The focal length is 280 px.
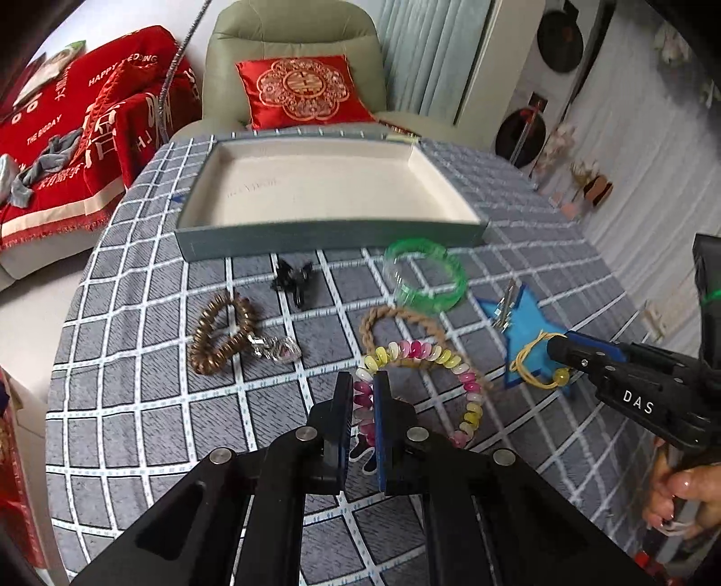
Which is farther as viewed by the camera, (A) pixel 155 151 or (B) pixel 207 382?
(A) pixel 155 151

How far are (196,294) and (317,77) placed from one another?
90.8 cm

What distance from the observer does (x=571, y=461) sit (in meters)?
0.152

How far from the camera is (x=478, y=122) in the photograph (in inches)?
37.91

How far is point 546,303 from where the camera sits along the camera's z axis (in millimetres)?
257

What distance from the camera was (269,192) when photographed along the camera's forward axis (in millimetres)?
272

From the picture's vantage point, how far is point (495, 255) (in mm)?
285

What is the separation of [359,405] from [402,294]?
117mm

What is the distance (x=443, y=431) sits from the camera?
160 mm

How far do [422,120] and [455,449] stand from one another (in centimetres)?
107.0

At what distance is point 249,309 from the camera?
176mm

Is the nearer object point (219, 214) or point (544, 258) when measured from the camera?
point (219, 214)

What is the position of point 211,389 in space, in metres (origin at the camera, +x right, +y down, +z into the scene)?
(-0.094, 0.050, 0.149)

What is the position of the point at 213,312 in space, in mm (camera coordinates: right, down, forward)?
(-98, 3, 163)

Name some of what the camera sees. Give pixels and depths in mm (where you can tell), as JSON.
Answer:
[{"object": "red cushion", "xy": [302, 90], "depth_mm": 669}, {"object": "green bangle", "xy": [455, 293]}, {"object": "empty grey-green tray", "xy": [325, 235], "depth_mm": 220}, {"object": "red blanket", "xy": [105, 109]}, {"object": "brown coil bracelet", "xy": [216, 342]}, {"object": "braided tan bracelet", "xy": [373, 320]}]

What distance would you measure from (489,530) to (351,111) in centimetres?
99.4

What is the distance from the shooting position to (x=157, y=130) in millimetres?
523

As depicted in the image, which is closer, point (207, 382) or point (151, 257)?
point (207, 382)
